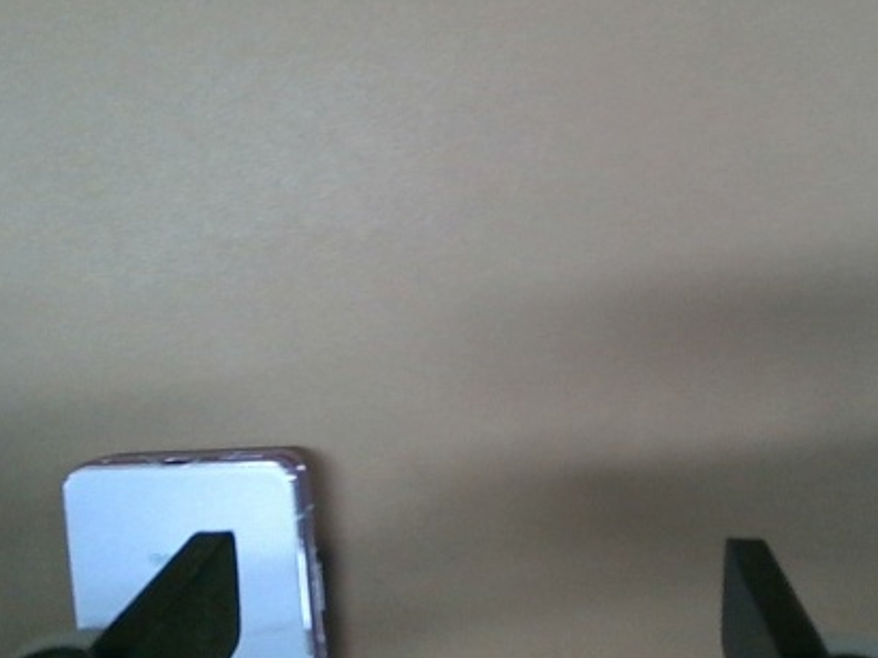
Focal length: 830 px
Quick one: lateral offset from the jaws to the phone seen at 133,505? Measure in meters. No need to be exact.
0.11 meters to the left.
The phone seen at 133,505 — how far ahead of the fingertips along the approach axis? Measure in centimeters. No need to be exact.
8 centimeters.
